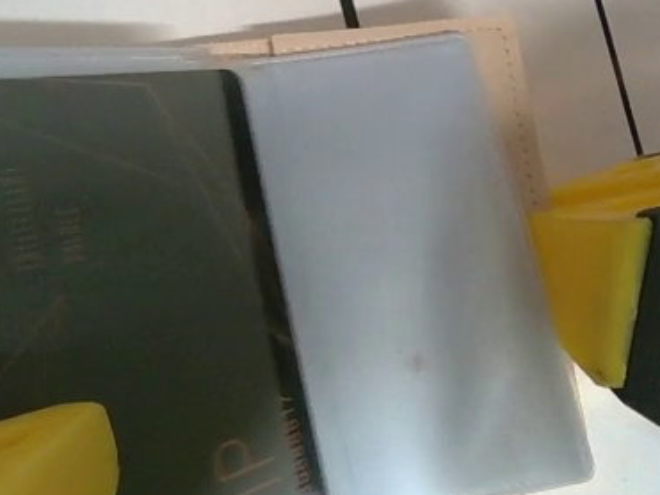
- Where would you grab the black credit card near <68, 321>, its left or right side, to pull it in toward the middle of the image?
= right
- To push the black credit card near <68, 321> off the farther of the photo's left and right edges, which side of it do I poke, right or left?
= left
